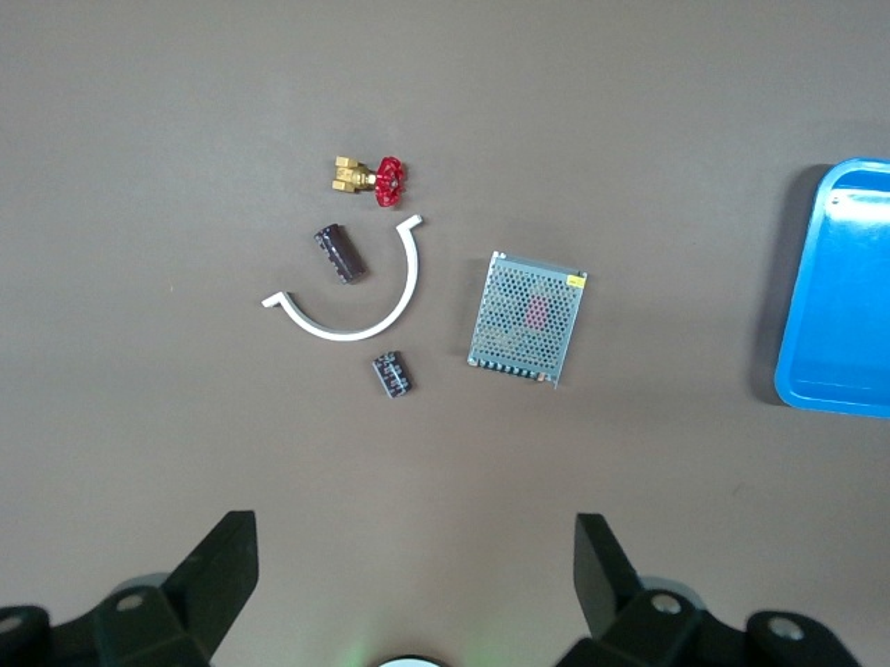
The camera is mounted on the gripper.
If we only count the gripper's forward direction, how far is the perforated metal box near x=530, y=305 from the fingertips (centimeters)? Approx. 41cm
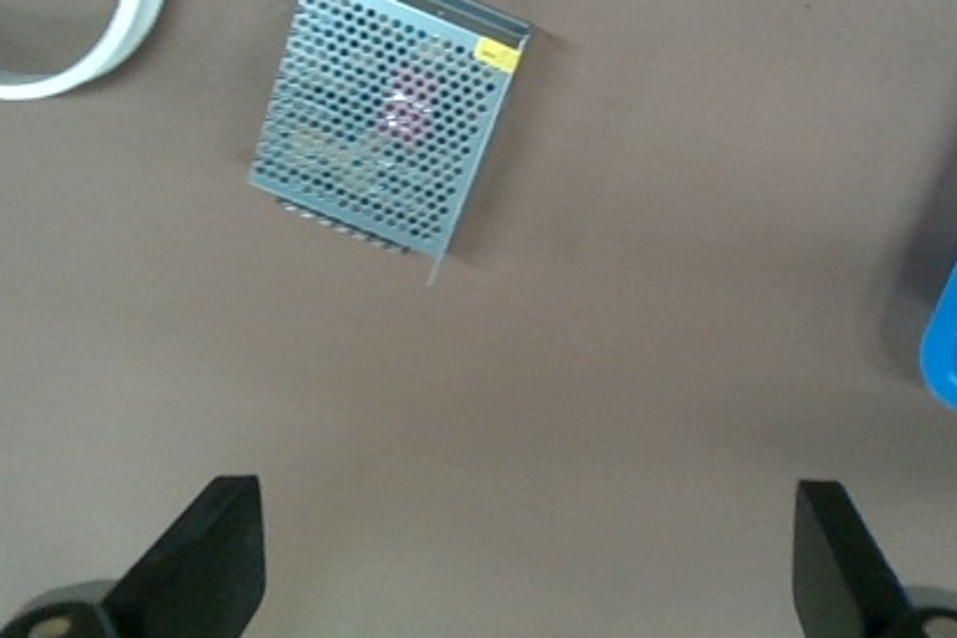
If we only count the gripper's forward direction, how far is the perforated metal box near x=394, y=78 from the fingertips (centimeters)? Approx. 25cm
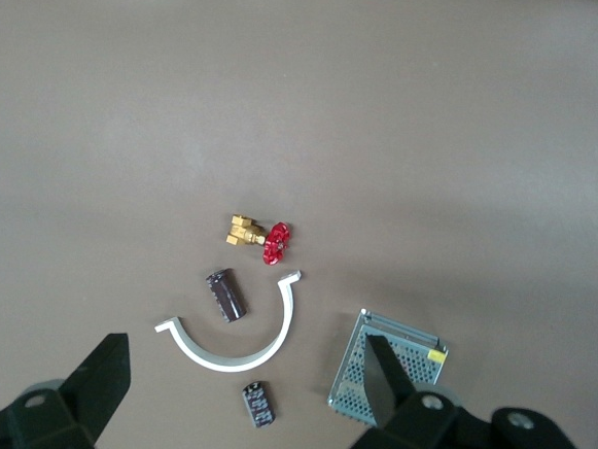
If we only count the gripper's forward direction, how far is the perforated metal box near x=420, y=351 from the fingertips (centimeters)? Approx. 27cm
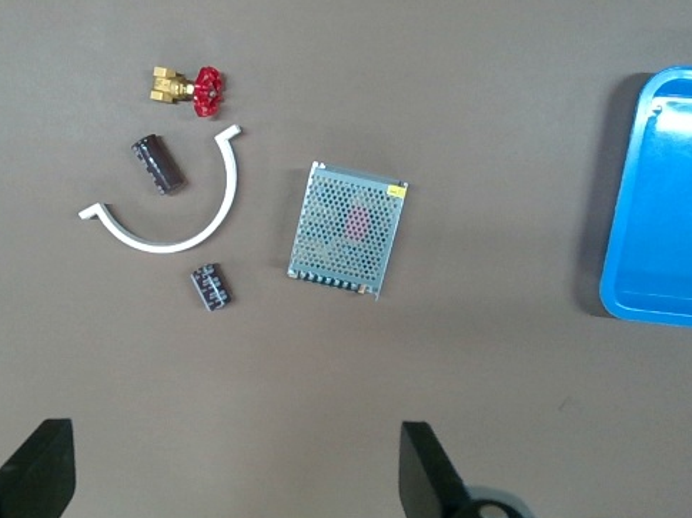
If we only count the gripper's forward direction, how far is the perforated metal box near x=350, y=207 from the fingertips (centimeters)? Approx. 42cm
